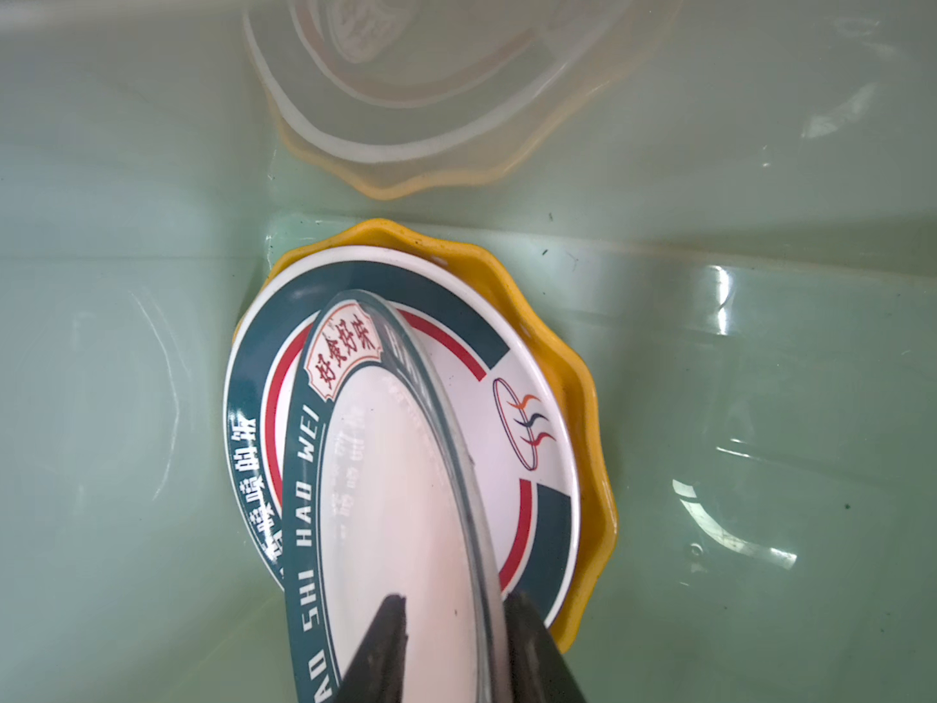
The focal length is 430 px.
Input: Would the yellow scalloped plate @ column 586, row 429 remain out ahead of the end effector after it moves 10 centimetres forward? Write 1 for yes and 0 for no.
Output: 0
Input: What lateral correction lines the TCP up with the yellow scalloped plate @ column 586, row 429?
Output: 0.047 metres to the right.
